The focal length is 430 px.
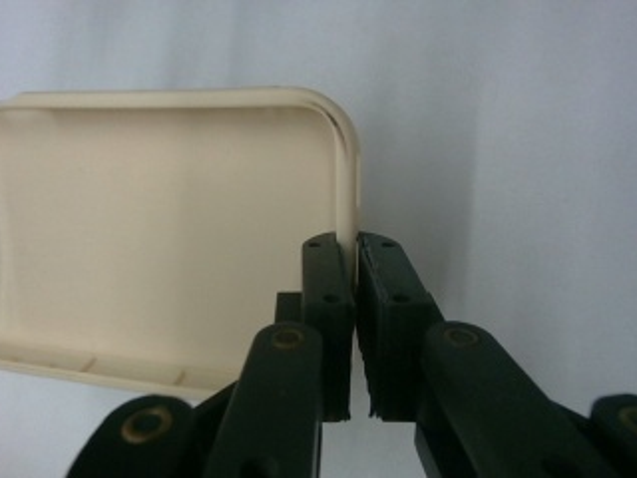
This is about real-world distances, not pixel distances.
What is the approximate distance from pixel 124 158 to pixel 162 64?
124mm

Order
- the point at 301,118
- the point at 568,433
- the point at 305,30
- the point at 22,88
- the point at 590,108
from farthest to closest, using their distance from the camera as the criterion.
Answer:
the point at 22,88, the point at 305,30, the point at 590,108, the point at 301,118, the point at 568,433

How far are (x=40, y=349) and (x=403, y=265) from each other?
119 mm

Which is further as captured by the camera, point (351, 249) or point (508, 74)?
point (508, 74)

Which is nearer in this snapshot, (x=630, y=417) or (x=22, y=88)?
(x=630, y=417)

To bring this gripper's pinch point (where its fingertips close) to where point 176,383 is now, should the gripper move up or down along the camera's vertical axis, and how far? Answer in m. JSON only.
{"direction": "down", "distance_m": 0.033}

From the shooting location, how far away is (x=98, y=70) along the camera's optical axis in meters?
0.23

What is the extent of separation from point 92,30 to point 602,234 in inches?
10.15

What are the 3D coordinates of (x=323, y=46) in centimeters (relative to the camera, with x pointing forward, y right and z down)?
(17.1, 0.2, -7.6)

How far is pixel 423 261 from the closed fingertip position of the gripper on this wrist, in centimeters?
4.3

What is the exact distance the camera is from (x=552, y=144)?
13.4 cm

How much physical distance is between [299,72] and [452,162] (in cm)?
7.3

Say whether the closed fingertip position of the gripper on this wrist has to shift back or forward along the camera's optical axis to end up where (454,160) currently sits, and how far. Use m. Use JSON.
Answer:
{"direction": "forward", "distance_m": 0.032}

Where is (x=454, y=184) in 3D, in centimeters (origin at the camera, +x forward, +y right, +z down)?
(14.5, 4.6, -1.8)

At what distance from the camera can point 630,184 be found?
0.409 ft

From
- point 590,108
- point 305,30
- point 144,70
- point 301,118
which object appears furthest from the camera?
point 144,70

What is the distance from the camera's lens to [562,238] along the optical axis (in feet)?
0.43

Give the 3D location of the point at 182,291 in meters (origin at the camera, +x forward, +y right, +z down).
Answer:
(0.117, -0.037, 0.014)

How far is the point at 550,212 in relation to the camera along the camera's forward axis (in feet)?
0.43

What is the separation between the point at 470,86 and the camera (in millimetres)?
146

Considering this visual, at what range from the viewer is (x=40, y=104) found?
3.91 inches

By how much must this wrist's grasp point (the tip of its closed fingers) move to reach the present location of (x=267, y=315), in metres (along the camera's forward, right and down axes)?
(0.002, -0.022, 0.013)

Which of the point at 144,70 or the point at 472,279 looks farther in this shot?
the point at 144,70

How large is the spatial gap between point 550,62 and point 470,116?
0.092 feet

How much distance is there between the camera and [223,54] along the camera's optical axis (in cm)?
19.2

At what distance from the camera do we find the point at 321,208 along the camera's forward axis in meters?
0.10

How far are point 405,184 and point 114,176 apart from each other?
0.09 meters
